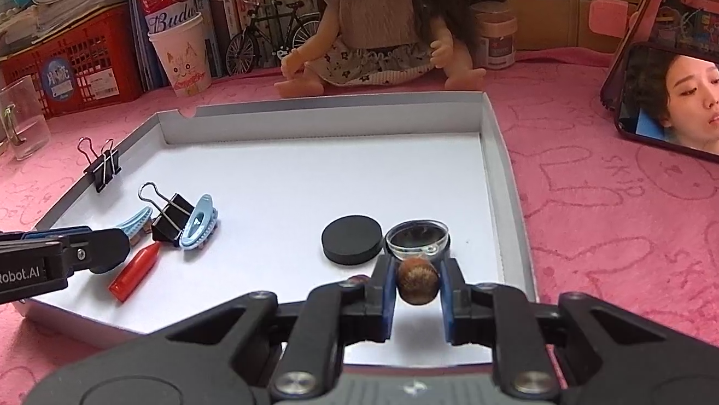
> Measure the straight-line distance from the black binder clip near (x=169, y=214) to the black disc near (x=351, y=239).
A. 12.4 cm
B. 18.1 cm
A.
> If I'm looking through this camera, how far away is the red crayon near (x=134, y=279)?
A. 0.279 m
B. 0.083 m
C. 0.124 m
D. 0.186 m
D.
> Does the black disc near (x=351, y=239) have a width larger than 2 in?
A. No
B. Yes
A.
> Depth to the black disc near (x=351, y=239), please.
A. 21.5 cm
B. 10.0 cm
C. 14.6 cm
A.
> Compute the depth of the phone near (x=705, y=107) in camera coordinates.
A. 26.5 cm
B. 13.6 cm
A.
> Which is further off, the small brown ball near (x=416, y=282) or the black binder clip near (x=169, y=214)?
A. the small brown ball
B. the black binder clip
B.
